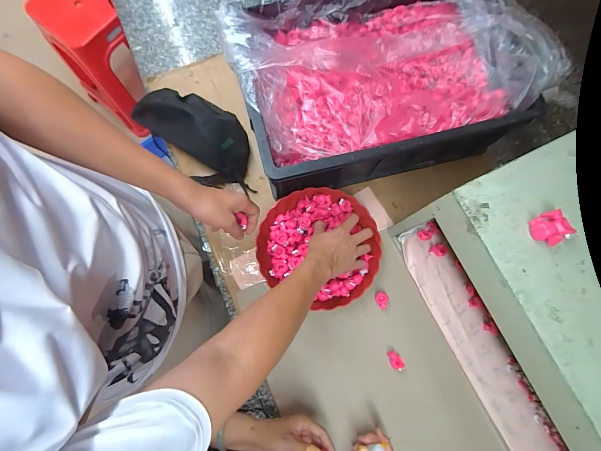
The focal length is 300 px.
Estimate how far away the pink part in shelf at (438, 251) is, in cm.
63.5
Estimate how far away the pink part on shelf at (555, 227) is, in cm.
36.9
